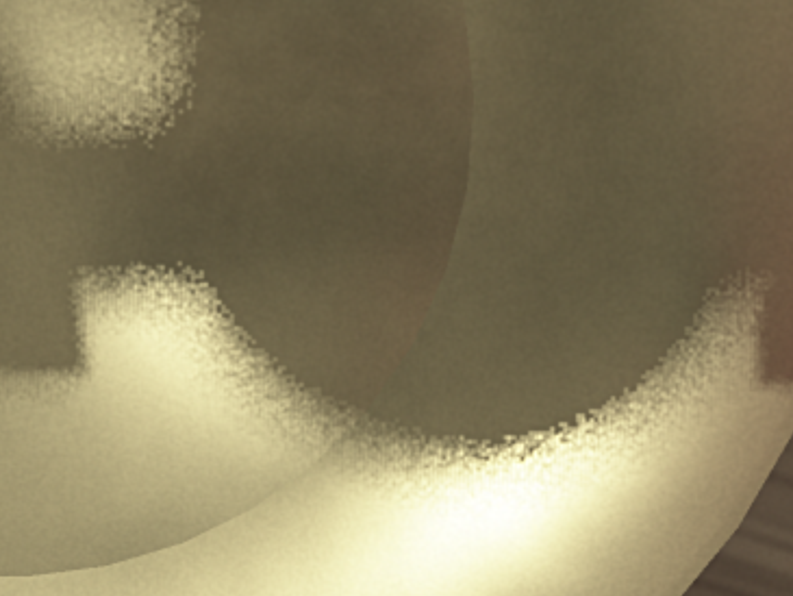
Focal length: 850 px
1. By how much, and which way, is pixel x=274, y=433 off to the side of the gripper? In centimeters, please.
2.0 centimetres to the left
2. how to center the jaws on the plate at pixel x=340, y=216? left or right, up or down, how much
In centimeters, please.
0.9 centimetres to the left, 2.4 centimetres up
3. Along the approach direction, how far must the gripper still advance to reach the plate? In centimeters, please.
4.5 centimetres
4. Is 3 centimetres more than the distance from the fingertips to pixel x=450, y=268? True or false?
false
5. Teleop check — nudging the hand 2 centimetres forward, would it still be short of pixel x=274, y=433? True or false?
true
